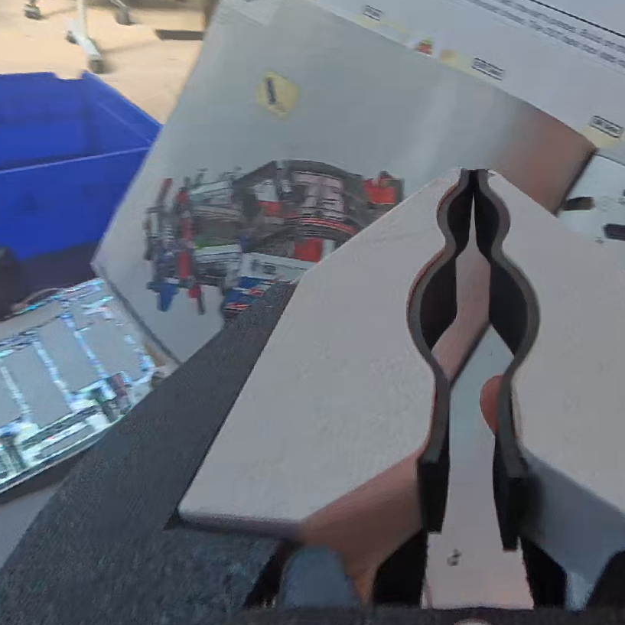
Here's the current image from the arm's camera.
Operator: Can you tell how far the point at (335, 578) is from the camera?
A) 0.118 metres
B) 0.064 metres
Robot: B)
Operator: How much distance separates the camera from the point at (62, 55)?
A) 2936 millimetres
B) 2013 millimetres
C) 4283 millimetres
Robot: A)
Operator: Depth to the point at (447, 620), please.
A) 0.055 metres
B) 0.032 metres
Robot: A)
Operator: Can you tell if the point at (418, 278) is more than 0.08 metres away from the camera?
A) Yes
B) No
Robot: A)
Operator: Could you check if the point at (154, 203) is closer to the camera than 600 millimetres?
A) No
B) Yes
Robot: B)
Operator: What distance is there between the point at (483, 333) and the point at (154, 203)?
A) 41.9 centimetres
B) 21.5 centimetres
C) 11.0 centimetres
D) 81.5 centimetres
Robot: B)
